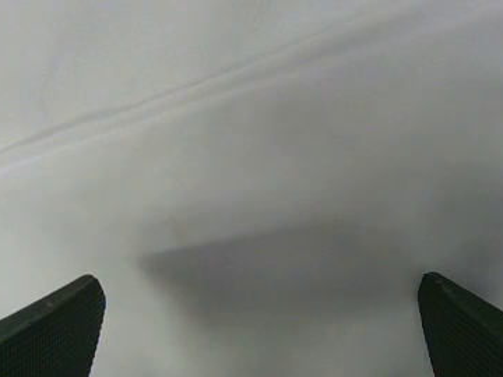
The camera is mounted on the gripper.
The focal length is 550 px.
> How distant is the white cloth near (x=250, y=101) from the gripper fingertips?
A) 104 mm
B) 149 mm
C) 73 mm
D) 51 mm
D
